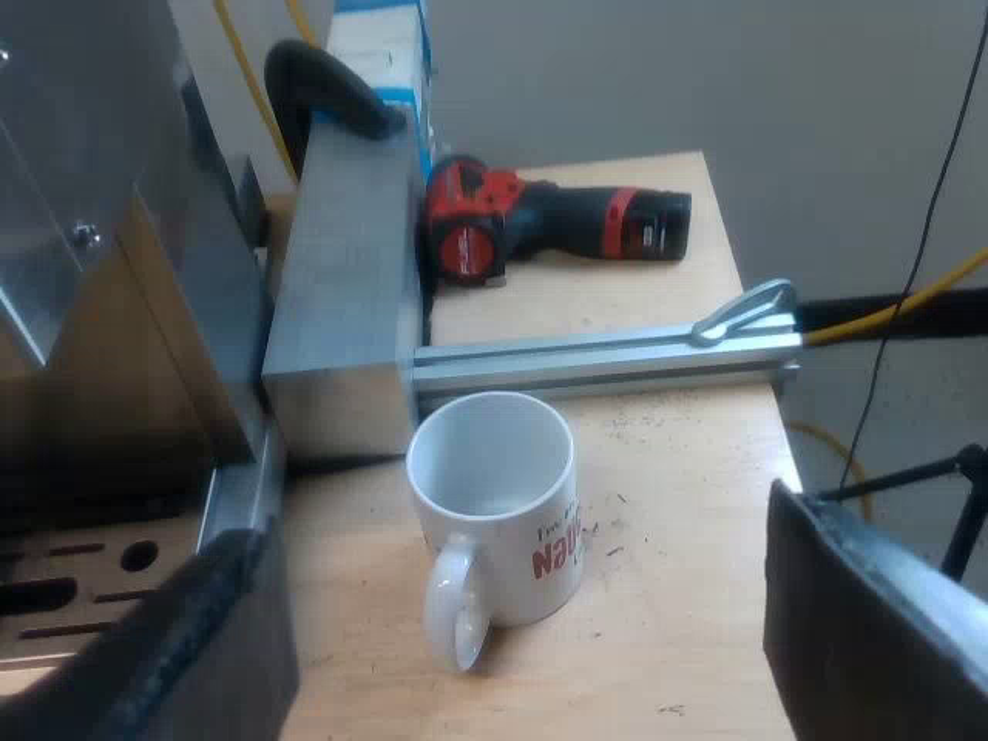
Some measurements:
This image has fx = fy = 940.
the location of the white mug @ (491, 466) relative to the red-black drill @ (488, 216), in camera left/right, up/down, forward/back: 0.2 inches right, 6.3 inches down and 6.2 inches back
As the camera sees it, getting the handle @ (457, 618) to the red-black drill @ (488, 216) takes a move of 0.4 inches right, 8.8 inches up and 9.0 inches forward.
